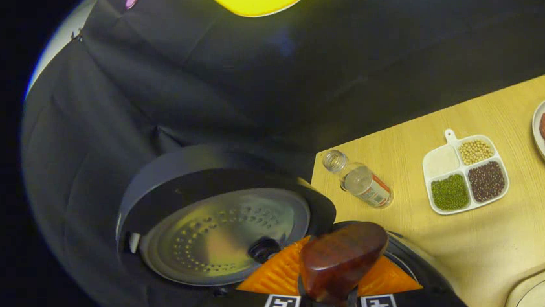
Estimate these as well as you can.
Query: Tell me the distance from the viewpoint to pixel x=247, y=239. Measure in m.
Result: 0.220 m.
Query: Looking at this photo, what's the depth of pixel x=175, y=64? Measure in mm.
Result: 536 mm.
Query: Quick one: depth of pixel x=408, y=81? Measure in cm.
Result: 37.3 cm.
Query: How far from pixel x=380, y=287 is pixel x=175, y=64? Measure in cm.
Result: 70.3 cm.
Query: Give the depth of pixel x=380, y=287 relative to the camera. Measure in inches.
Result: 2.6 in.
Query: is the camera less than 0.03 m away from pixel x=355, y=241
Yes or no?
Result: No.
